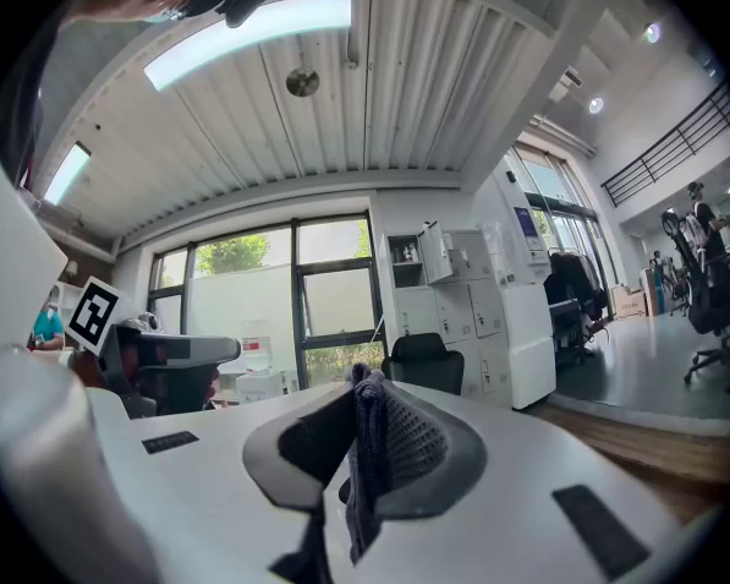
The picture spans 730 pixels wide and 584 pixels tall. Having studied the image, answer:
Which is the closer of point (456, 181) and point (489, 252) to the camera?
point (489, 252)

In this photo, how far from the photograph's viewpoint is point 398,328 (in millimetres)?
1307

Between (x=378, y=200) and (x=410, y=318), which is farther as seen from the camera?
(x=378, y=200)

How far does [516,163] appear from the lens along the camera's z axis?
2658 mm

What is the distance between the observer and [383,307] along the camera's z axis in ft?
6.358

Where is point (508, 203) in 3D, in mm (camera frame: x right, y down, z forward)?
(2099, -1294, 2169)

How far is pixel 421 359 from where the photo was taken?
1.140 metres

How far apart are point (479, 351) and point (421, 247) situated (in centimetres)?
95.5

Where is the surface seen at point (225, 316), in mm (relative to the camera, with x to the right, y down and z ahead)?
(-1793, 318, 2067)

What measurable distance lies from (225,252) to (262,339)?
64.00 inches

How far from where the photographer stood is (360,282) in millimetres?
2233

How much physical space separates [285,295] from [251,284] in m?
0.513

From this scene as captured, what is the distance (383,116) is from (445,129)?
0.692 m

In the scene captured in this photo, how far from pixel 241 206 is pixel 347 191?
53.39 inches

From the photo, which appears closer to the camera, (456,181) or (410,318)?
(410,318)

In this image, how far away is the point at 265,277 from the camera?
2.173 meters

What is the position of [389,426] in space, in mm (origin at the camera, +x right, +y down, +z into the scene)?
(13, 75, 90)

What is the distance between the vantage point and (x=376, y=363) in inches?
79.69

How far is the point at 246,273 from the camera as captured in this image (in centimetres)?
218.3

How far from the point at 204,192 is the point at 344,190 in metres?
1.856

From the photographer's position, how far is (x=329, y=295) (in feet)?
7.212
